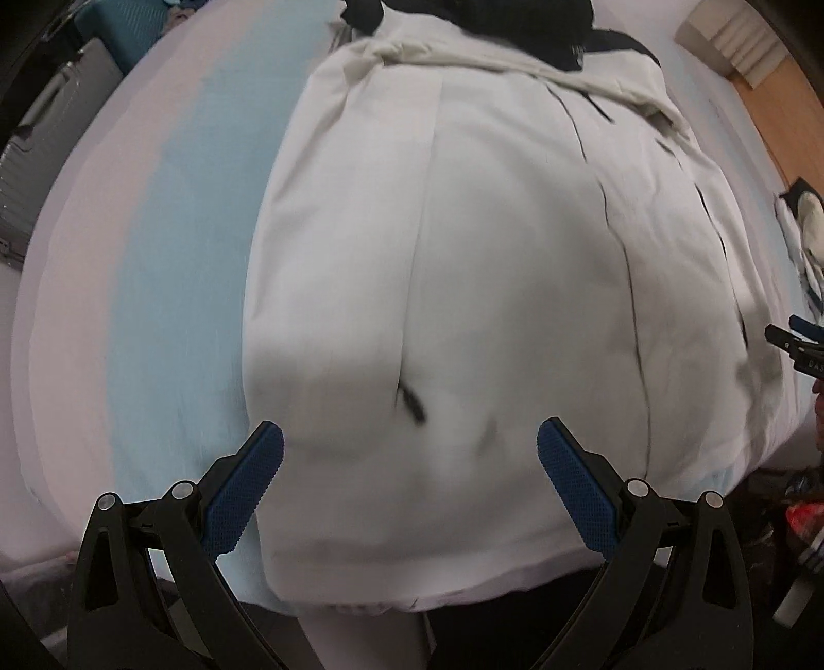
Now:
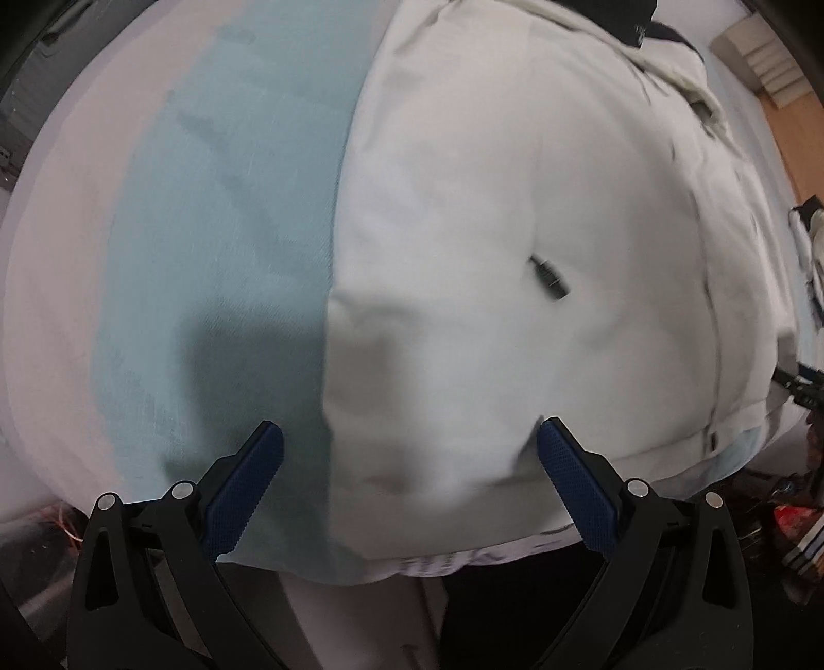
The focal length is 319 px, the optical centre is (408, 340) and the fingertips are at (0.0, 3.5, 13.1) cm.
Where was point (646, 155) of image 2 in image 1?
[560, 216]
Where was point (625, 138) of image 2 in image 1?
[535, 199]
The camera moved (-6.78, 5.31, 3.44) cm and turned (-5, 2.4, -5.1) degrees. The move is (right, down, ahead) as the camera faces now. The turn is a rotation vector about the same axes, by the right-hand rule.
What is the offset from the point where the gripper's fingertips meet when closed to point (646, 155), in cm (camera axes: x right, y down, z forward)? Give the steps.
Match in image 1: (560, 216)
Lens distortion: too large to triangulate
Depth by eye ~ 15.0 cm
Right of the camera ~ 17.1 cm
Down from the camera ~ -13.2 cm
From the fingertips = (right, down, depth) - fingertips = (17.1, -13.2, 15.0) - (0.0, 3.5, 13.1) = (17.1, -16.7, 1.9) cm
Between the fingers? no
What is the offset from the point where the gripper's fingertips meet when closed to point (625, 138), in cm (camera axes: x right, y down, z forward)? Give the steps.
Match in image 1: (535, 199)
Lens distortion: too large to triangulate
Depth by eye ~ 14.9 cm
Right of the camera ~ 15.2 cm
Down from the camera ~ -14.1 cm
From the fingertips = (right, down, depth) - fingertips = (15.2, -14.1, 14.9) - (0.0, 3.5, 13.1) = (15.2, -17.6, 1.8) cm
Between the fingers? no
